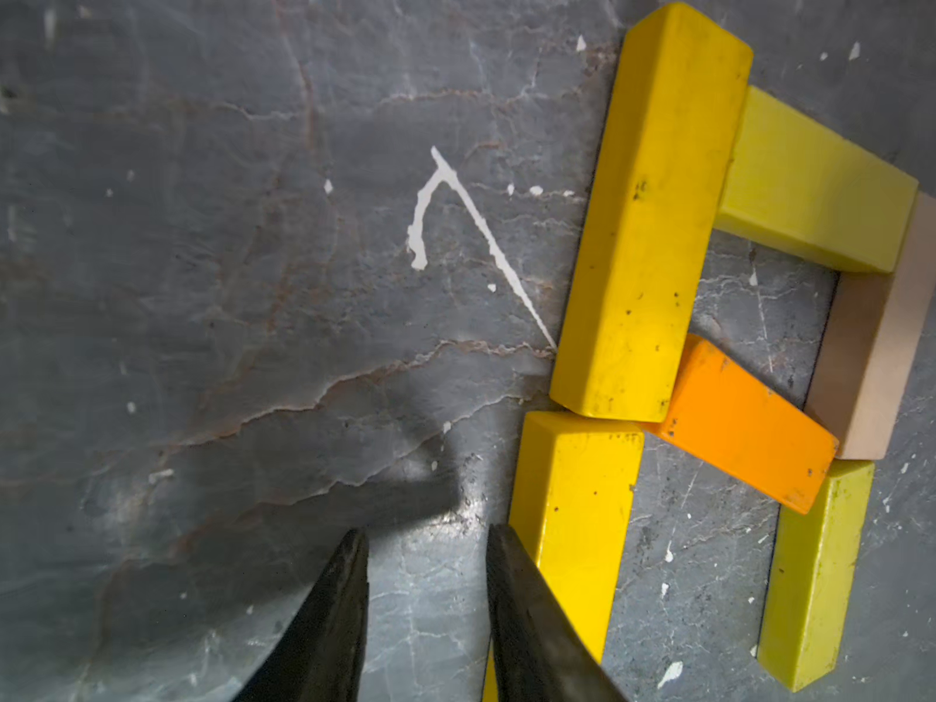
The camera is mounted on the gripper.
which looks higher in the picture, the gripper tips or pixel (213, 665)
The gripper tips are higher in the picture.
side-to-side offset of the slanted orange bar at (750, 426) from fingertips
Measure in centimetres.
Close to 9.8 centimetres right.
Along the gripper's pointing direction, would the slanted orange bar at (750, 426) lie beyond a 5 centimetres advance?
No.
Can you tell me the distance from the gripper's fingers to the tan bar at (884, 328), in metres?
The fingertips are 0.171 metres from the tan bar at (884, 328).
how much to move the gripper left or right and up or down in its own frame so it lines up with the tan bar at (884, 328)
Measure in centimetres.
To center the tan bar at (884, 328) on the tool axis, the gripper moves 15.7 centimetres right and 2.9 centimetres up.
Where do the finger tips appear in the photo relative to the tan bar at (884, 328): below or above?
In the photo, the finger tips are below the tan bar at (884, 328).
